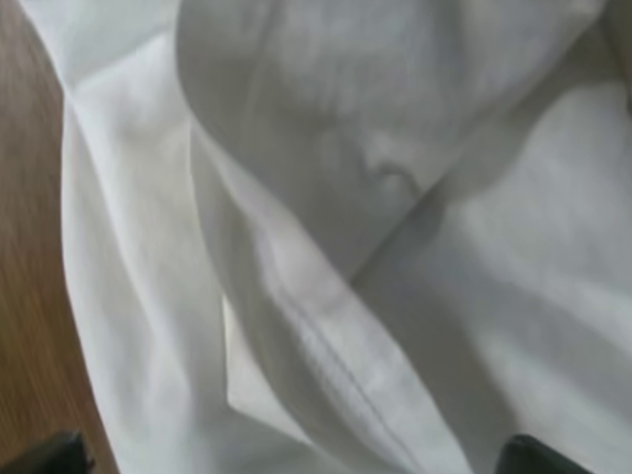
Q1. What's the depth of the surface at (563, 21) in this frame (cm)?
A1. 12.4 cm

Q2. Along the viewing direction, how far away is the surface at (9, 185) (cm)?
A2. 18.2 cm

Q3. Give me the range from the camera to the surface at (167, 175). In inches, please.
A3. 5.5 in

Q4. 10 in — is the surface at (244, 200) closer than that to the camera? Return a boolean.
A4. true

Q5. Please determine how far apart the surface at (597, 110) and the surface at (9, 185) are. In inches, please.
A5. 7.0 in

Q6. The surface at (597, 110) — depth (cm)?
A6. 13.4 cm

